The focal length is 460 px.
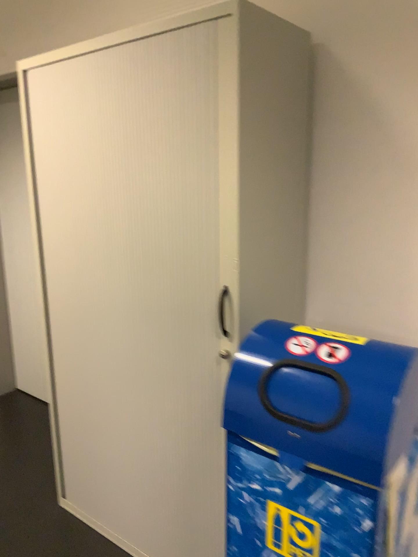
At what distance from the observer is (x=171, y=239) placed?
1406mm

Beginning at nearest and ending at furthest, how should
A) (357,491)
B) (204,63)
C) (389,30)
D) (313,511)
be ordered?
(357,491)
(313,511)
(204,63)
(389,30)

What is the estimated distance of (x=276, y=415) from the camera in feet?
3.33

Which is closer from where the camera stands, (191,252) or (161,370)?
(191,252)

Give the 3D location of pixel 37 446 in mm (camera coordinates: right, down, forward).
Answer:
(-939, 954, 2545)

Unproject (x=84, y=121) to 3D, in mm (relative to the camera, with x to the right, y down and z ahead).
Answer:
(-413, -504, 1553)

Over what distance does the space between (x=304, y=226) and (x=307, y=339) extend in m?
0.63

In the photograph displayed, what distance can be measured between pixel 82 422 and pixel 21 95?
4.25ft

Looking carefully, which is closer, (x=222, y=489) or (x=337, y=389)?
(x=337, y=389)

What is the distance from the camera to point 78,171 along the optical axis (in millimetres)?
1622

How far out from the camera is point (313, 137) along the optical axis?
1525mm

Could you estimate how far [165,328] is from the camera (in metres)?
1.49

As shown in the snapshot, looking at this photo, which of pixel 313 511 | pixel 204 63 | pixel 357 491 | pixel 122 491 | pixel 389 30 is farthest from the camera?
pixel 122 491

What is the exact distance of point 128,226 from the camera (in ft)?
4.96

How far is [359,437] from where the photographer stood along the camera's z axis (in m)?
0.90

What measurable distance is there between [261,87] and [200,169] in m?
0.29

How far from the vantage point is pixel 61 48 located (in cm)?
161

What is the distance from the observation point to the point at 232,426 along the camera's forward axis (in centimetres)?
108

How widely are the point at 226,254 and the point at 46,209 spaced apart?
0.87 meters

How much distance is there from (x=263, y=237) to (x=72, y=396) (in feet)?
3.53

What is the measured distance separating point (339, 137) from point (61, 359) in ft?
4.44

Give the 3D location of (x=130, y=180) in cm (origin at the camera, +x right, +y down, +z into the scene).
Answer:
(-25, -29, 147)

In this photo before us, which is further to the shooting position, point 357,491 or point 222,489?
point 222,489
